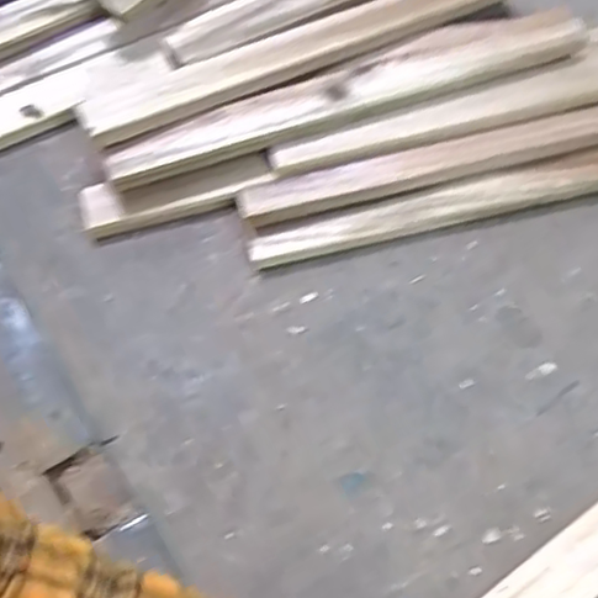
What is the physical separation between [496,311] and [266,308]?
19.7 cm

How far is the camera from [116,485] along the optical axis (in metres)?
0.601

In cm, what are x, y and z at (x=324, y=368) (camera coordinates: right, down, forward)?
(2.2, 5.8, 62.8)

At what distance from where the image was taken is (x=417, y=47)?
0.734m

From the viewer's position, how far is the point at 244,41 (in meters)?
0.744

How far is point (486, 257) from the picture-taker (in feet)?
2.173

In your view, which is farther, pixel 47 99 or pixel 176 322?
pixel 47 99

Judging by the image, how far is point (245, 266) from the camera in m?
0.670

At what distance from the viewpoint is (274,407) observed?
2.027 ft

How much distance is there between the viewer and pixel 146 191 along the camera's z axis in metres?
0.695

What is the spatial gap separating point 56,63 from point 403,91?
1.117ft

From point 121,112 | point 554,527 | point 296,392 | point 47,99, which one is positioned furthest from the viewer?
point 47,99

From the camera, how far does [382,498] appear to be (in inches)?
22.87

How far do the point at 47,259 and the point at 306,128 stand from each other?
0.848 feet

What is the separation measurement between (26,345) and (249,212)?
220 millimetres

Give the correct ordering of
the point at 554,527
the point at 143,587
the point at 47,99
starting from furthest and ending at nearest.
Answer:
the point at 47,99 → the point at 554,527 → the point at 143,587

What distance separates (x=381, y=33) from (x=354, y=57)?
0.132 ft

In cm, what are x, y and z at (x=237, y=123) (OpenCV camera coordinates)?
(-5.3, -15.5, 70.0)

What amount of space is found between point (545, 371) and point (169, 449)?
31.4 cm

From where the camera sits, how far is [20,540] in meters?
0.374

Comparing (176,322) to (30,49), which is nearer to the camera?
(176,322)

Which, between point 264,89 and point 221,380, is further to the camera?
point 264,89

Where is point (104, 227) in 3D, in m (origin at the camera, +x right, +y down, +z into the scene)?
(-0.171, -0.062, 0.701)
